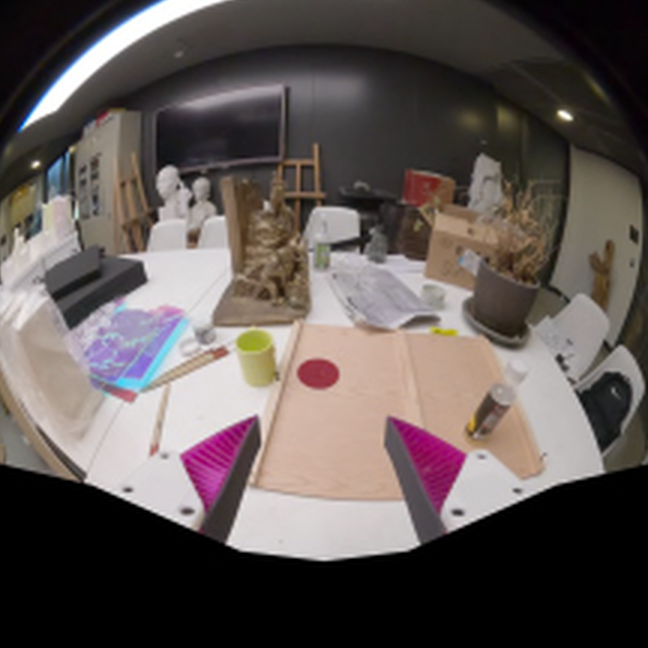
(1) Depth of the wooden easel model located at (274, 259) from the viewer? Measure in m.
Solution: 0.689 metres
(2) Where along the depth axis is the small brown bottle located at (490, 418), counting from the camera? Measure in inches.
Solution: 14.2 inches
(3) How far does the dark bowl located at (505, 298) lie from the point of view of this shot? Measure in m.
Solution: 0.611 metres
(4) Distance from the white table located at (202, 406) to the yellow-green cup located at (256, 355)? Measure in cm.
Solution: 16.0 centimetres
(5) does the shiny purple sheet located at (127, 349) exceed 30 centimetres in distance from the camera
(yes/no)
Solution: yes
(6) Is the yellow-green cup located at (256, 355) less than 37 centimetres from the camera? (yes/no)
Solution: no
